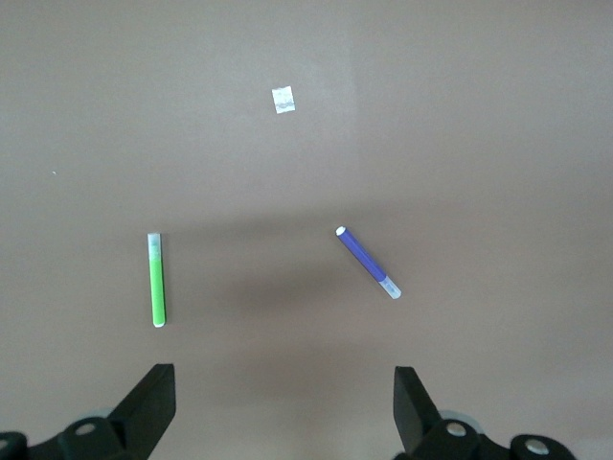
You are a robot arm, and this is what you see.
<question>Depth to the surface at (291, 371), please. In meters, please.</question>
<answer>0.553 meters</answer>
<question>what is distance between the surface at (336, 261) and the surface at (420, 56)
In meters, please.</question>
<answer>0.288 meters</answer>
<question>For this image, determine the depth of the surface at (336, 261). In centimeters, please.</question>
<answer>52.0 centimeters</answer>
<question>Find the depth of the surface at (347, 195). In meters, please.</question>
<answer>0.501 meters</answer>
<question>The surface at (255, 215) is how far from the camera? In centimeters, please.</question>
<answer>49.9 centimeters</answer>
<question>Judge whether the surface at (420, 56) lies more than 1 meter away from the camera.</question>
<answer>No</answer>
